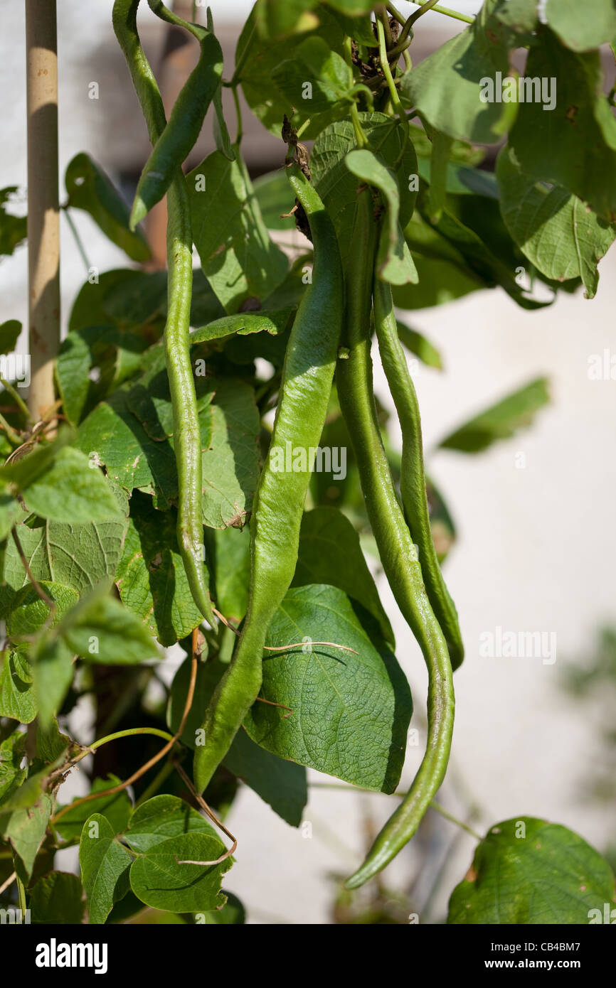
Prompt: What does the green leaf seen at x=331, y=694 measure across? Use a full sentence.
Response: The true width of the green leaf seen at x=331, y=694 is 5.7 cm.

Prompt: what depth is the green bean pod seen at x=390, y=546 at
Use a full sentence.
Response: Relative to the camera, the green bean pod seen at x=390, y=546 sits at a depth of 33.4 cm.

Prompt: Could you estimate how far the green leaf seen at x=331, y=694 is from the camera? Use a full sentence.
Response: In camera coordinates, the green leaf seen at x=331, y=694 has a depth of 34.2 cm.

